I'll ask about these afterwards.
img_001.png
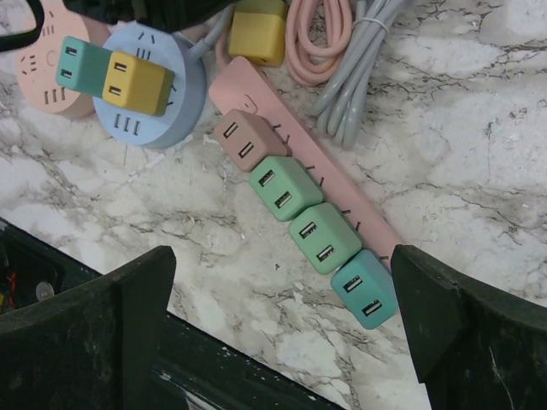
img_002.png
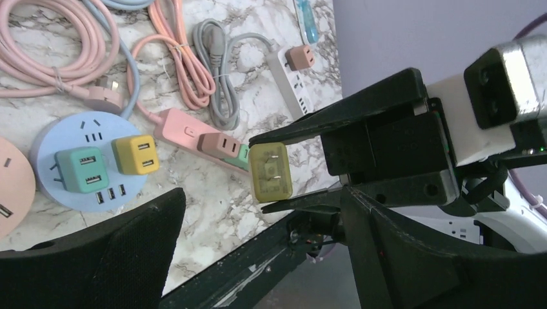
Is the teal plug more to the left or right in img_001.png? right
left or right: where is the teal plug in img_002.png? left
